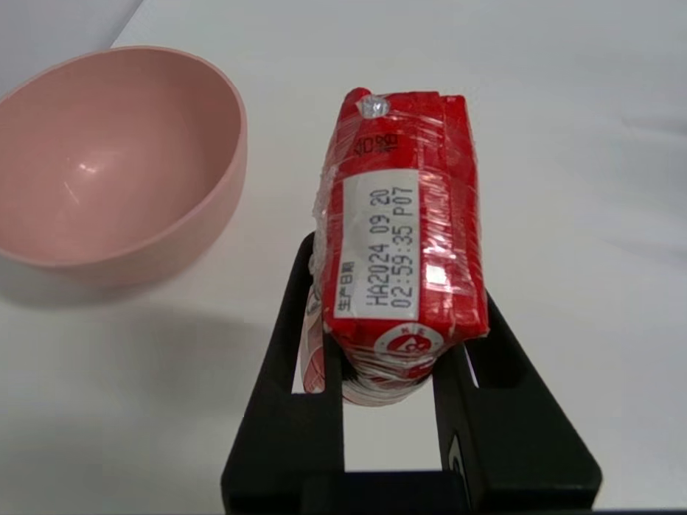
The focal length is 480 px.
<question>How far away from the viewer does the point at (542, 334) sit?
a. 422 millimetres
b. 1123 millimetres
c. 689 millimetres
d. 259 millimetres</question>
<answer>d</answer>
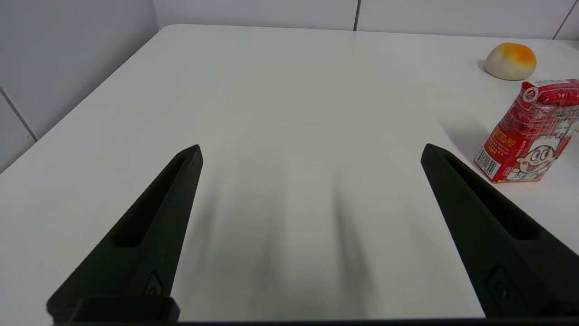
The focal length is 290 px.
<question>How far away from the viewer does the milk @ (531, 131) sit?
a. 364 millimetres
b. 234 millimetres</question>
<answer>b</answer>
